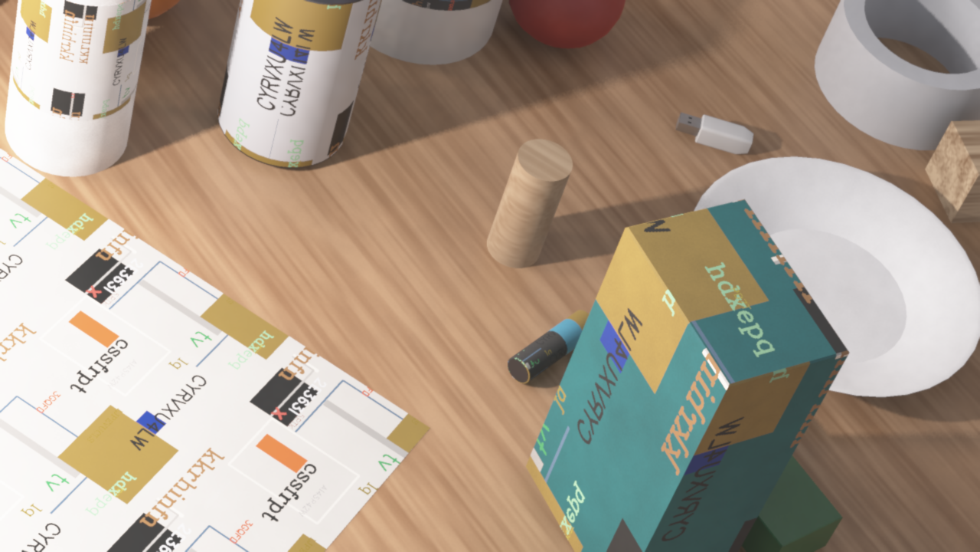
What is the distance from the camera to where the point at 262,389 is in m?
1.07

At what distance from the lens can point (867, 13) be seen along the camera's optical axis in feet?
4.30

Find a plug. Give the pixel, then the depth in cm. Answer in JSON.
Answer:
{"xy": [716, 133], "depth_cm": 123.7}

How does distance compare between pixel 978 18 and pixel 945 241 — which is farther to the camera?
pixel 978 18

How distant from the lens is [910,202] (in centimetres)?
122.2

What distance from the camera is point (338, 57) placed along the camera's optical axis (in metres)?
1.11

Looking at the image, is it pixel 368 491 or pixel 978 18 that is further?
pixel 978 18

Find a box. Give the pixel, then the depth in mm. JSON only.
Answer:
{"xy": [684, 389], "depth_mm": 938}

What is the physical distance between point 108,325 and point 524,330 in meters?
0.20

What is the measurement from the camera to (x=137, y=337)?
107.4 centimetres

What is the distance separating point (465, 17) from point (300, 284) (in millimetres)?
188

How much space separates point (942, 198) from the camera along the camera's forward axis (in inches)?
49.51

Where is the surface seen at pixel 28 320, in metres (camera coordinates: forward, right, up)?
(1.066, -0.212, -0.020)

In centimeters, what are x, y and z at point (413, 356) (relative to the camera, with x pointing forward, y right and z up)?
(110.5, -3.7, -3.8)

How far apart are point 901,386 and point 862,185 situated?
0.439 feet

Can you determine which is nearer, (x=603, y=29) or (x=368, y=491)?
(x=368, y=491)

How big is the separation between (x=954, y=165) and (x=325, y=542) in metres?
0.43

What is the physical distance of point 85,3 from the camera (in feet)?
3.42

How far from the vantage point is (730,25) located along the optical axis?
1.31 metres
